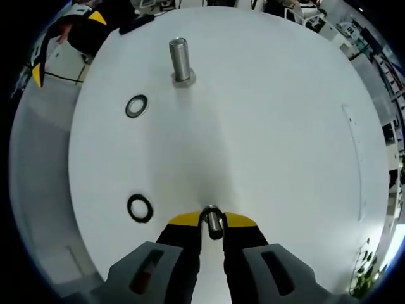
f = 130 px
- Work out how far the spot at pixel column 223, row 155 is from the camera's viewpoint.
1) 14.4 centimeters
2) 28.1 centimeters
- 1
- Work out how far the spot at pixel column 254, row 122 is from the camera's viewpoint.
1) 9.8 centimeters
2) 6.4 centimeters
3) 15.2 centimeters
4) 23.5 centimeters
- 3
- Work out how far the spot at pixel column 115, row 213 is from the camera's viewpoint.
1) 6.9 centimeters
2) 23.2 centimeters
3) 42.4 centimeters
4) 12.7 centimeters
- 4
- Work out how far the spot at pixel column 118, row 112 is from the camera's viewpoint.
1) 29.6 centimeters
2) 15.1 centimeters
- 2
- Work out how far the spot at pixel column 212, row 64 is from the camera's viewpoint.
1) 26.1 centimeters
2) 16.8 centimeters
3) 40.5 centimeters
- 2
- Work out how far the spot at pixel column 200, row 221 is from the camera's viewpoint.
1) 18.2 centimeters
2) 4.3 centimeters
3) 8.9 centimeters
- 3
